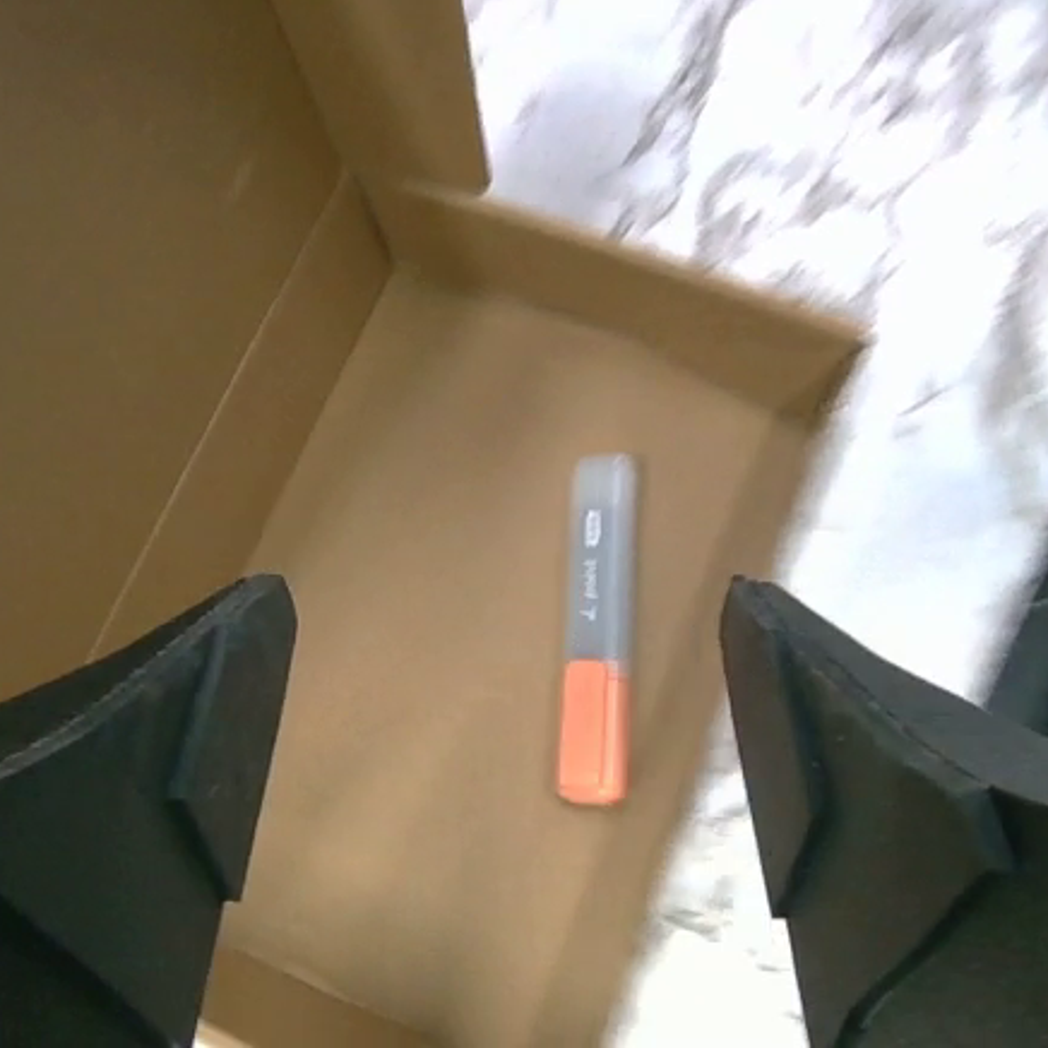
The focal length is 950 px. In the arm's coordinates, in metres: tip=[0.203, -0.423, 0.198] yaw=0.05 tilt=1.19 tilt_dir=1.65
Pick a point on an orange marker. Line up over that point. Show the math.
Orange marker: at (592, 748)
Spot straight below the gripper: (571, 704)
Error right in the picture: about 0.007 m
Error up in the picture: about -0.014 m
Picture right, in the arm's axes = (cos(yaw), sin(yaw)) = (cos(0.05), sin(0.05)) = (0.999, 0.050)
Picture up, in the arm's axes = (-sin(yaw), cos(yaw)) = (-0.050, 0.999)
Move = error right * picture right + error up * picture up = 0.007 * (0.999, 0.050) + (-0.014) * (-0.050, 0.999) = (0.008, -0.014) m
New position = tip + move = (0.203, -0.423) + (0.008, -0.014) = (0.211, -0.437) m
Distance to move = sqrt(0.008^2 + (-0.014)^2) = 0.016 m
Lined up before moving (within 0.02 m)? 0.016 < 0.02, so yes
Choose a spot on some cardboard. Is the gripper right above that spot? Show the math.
Cardboard: at (164, 308)
Spot straight below the gripper: (571, 704)
Error right in the picture: about -0.105 m
Error up in the picture: about 0.098 m
Picture right, in the arm's axes = (cos(yaw), sin(yaw)) = (cos(0.05), sin(0.05)) = (0.999, 0.050)
Picture up, in the arm's axes = (-sin(yaw), cos(yaw)) = (-0.050, 0.999)
Move = error right * picture right + error up * picture up = -0.105 * (0.999, 0.050) + 0.098 * (-0.050, 0.999) = (-0.110, 0.093) m
New position = tip + move = (0.203, -0.423) + (-0.110, 0.093) = (0.093, -0.330) m
Distance to move = sqrt((-0.110)^2 + 0.093^2) = 0.144 m
Lined up (within 0.02 m)? 0.144 >= 0.02, so no
